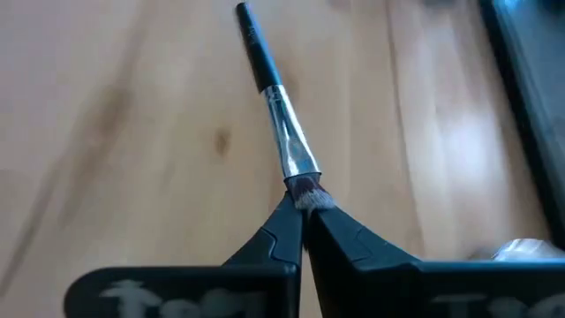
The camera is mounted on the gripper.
Distance from the thin makeup brush at pixel <282, 132> to the spot at <70, 211>?
Around 11.9cm.
Tell me the distance between the spot at <103, 211> and the spot at <372, 84>.
The distance is about 21.5cm.
Quick one: depth of the thin makeup brush at pixel <282, 132>?
It's roughly 11.9cm from the lens.
